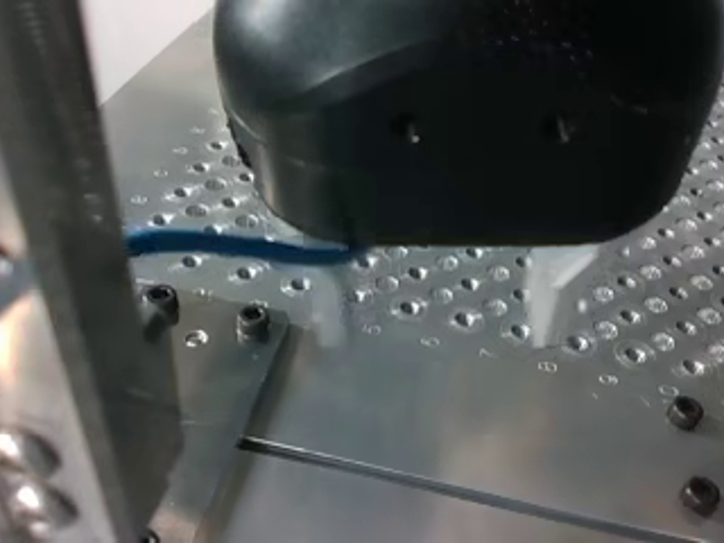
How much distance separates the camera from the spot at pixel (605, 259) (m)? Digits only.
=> 0.277
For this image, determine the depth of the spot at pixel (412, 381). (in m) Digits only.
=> 0.218
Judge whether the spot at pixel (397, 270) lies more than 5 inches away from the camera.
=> yes
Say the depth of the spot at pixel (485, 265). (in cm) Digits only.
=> 26.7
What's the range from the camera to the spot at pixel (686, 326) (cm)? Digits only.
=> 25.1
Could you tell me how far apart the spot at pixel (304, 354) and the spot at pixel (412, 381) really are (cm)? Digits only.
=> 3.6
